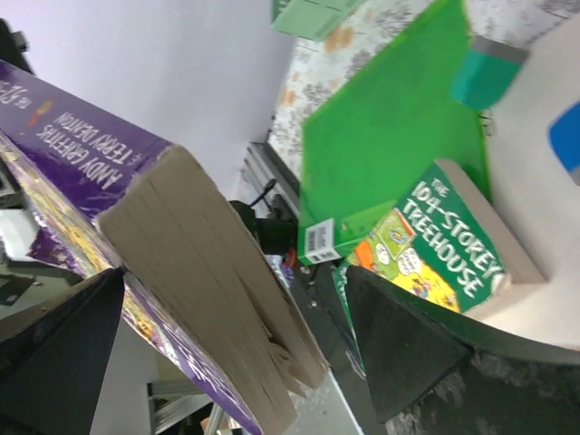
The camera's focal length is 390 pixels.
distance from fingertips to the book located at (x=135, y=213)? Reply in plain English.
6.1cm away.
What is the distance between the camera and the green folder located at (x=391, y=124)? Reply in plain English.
Roughly 46.3cm from the viewpoint.
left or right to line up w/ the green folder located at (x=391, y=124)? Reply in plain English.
Right, that's it.
